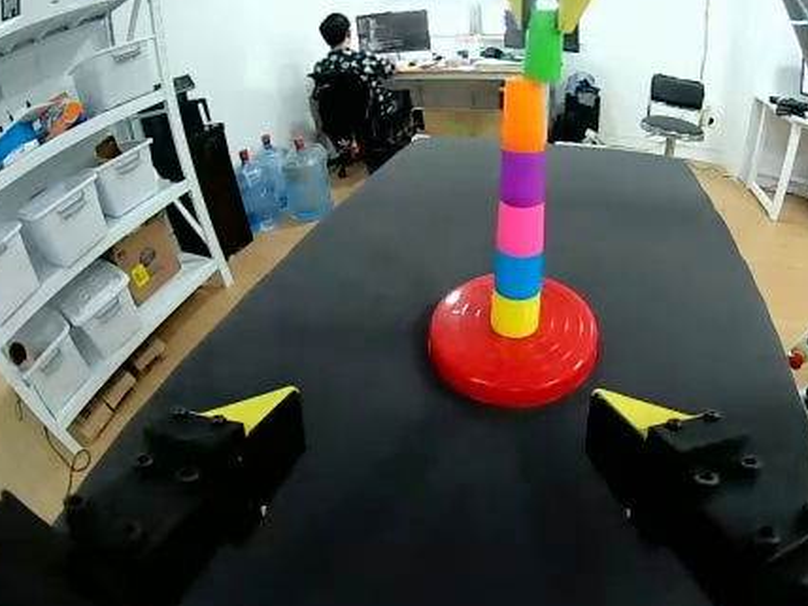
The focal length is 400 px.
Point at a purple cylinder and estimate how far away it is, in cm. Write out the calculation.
Pixel: (523, 170)
Edge pixels: (522, 153), (522, 206)
Span in the image = 206 - 153 = 53 px
Actual span: about 4.1 cm
Distance = focal length * actual span / span in the image = 400 * 4.1 / 53 = 30.9 cm
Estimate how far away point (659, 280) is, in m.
0.466
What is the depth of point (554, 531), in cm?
22.6
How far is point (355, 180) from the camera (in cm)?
258.9
